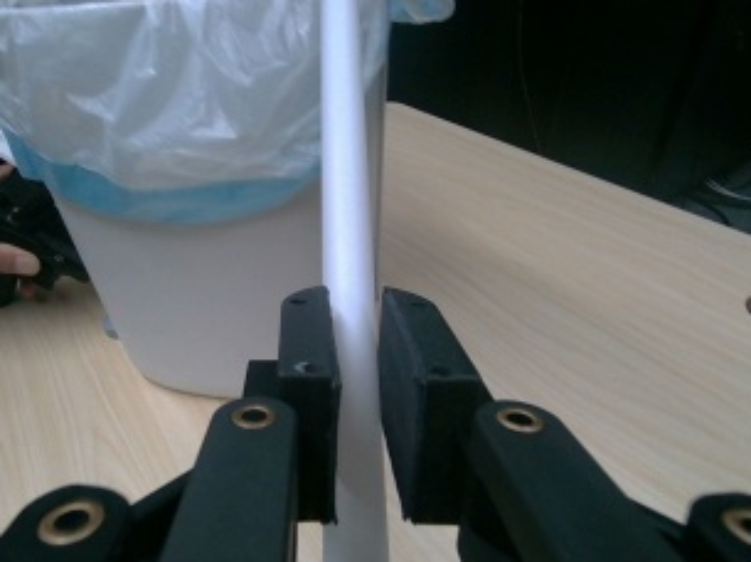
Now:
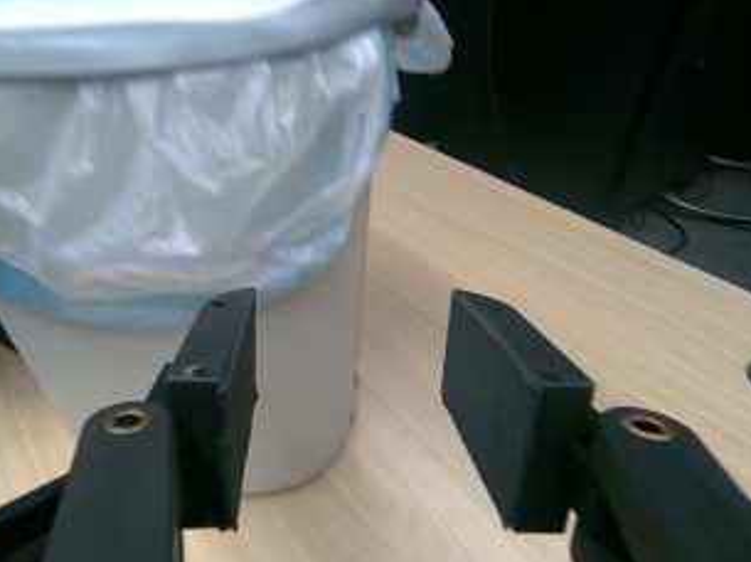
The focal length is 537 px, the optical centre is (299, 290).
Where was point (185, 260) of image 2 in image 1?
[225, 144]
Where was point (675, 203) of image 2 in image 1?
[717, 191]
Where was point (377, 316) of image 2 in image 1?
[398, 262]
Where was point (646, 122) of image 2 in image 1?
[682, 107]
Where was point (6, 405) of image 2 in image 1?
[69, 334]
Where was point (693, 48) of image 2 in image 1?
[731, 30]
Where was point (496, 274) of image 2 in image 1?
[510, 227]
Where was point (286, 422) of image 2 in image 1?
hidden
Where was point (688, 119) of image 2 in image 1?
[729, 104]
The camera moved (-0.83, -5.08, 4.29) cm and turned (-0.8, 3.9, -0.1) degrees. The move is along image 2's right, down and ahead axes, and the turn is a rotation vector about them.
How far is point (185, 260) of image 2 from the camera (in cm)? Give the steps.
Same point in image 1: (225, 144)
Lens distortion: small
Without the rotation = (225, 144) rotated by (0.8, -3.9, 0.1) degrees = (187, 134)
Parallax in y = 134 - 260 = -126 px
Pixels from centre = 134 - 290 = -156 px
Depth = (focal length * move down - pixels from centre * move ahead) / parallax = (537 * (-5.08) - (-156) * 4.29) / (-126) = (-2727.96 - (-669.24)) / (-126) = -2058.72 / (-126) = 16.3 cm
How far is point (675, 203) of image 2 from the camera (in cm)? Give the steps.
Same point in image 1: (717, 191)
Lens distortion: small
Without the rotation = (717, 191) rotated by (0.8, -3.9, 0.1) degrees = (662, 189)
Parallax in y = 189 - 203 = -14 px
Pixels from centre = 189 - 290 = -101 px
Depth = (focal length * move down - pixels from centre * move ahead) / parallax = (537 * (-5.08) - (-101) * 4.29) / (-14) = (-2727.96 - (-433.29)) / (-14) = -2294.67 / (-14) = 163.9 cm
